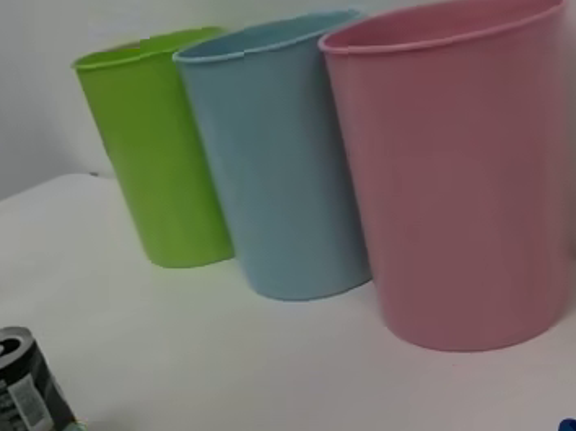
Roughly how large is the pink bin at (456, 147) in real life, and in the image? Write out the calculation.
Actual span ≈ 26.2 cm
Edges: (439, 4), (503, 344)
Apparent span = √((503 - 439)² + (344 - 4)²) = 346 px
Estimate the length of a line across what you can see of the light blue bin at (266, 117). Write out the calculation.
Actual span ≈ 26.7 cm
Edges: (263, 25), (320, 296)
Apparent span = √((320 - 263)² + (296 - 25)²) = 277 px
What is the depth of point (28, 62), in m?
1.077
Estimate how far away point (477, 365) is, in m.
0.450
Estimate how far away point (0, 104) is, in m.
1.238
